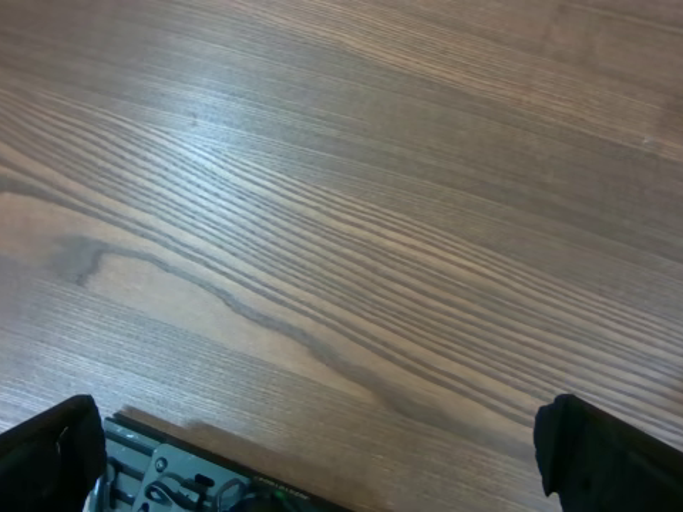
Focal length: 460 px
Query: Please report the distance between the lens and the point at <281, 120>. [m] Answer in a sentence.
Result: I'd say 0.394 m.
Query: camera to the point at <561, 251> distance pls
[m] Answer in a sentence.
Result: It's roughly 0.376 m from the lens.
Query: Compute the depth of the point at <177, 339> in camera coordinates. [m] Tell me briefly.
Result: Around 0.377 m.
